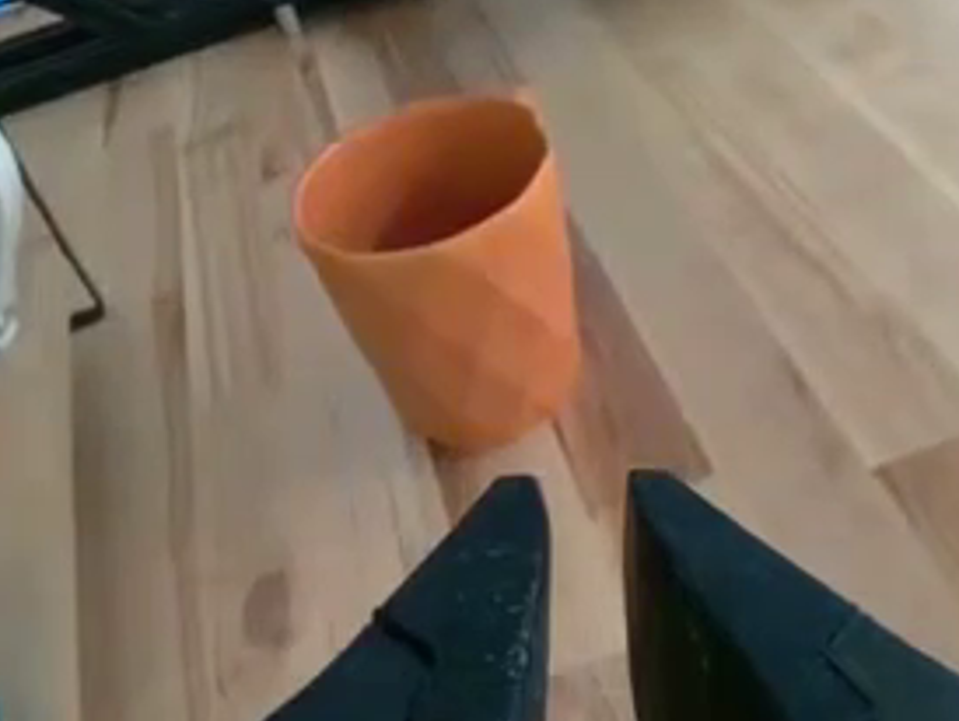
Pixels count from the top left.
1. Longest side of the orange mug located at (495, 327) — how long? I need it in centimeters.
Approximately 11.9 cm
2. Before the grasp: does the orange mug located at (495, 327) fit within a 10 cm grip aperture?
Yes
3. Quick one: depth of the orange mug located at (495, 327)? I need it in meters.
Approximately 0.365 m
